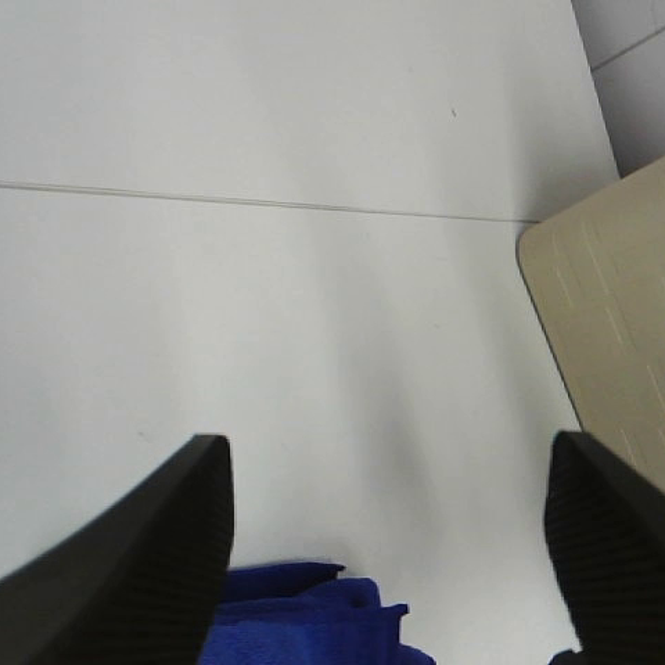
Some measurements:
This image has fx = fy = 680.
* **finger-to-towel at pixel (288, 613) gap:** 27.1 centimeters
